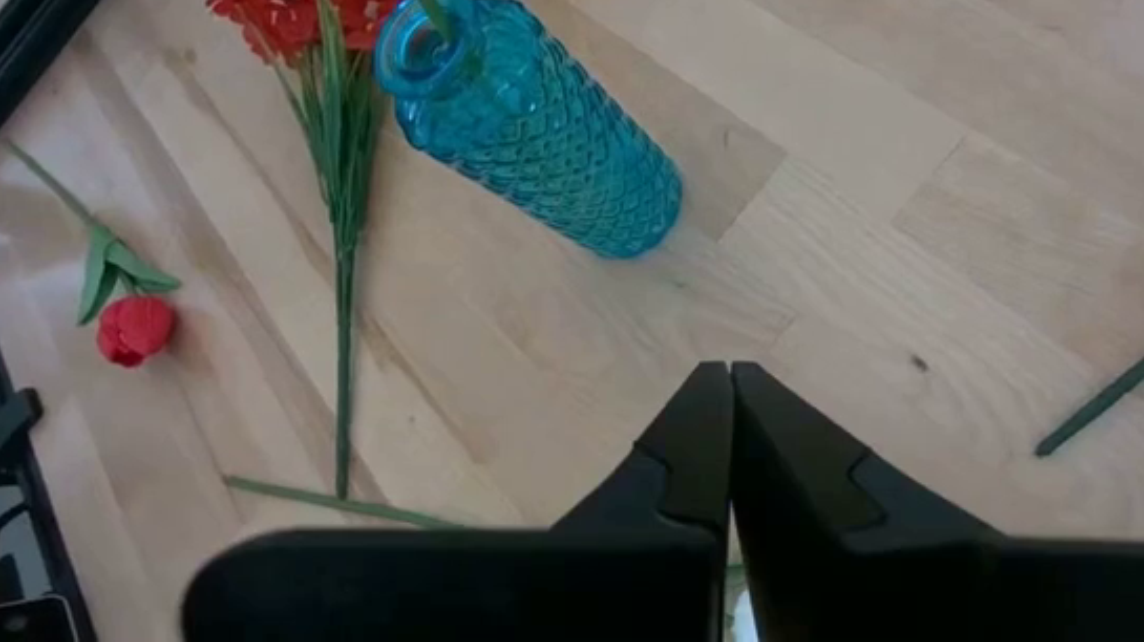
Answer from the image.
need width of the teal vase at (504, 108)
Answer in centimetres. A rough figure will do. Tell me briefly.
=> Something like 5 cm.
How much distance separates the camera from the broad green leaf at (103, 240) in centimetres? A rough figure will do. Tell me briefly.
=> Its depth is about 44 cm.
